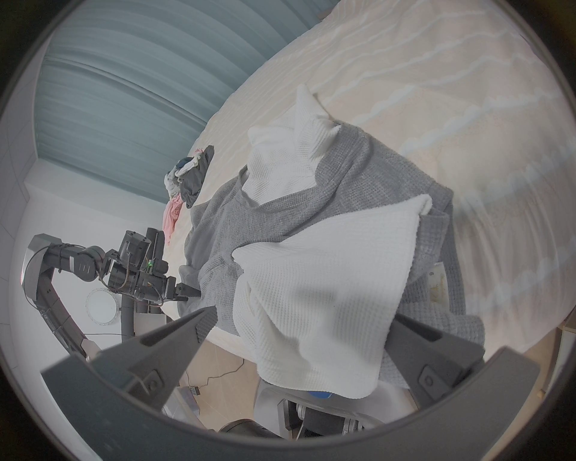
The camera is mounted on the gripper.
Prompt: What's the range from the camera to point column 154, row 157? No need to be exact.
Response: Point column 154, row 157 sits about 139 centimetres away.

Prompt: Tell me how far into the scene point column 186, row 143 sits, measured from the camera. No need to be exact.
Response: About 139 centimetres from the camera.

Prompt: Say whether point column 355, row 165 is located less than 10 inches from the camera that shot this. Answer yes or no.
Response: Yes

